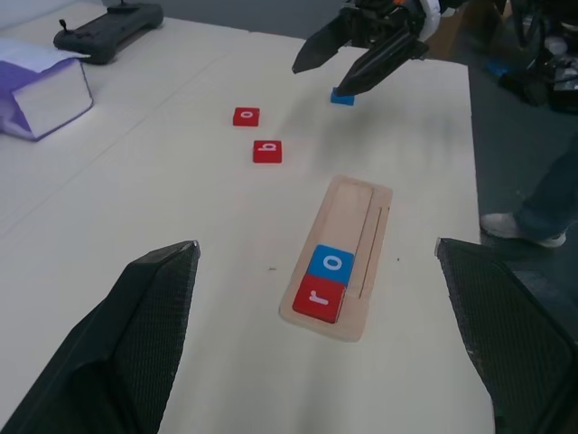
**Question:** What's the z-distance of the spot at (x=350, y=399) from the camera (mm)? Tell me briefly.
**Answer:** The estimated depth of the spot at (x=350, y=399) from the camera is 221mm.

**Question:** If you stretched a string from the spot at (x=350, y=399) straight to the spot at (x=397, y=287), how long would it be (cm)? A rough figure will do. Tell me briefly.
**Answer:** The estimated distance from the spot at (x=397, y=287) to the spot at (x=350, y=399) is 10cm.

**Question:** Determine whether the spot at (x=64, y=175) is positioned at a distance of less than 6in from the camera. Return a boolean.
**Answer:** False

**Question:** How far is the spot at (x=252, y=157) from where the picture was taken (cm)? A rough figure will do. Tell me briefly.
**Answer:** The z-distance from the camera to the spot at (x=252, y=157) is 40cm.

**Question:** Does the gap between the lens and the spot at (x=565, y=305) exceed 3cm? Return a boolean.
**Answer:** True

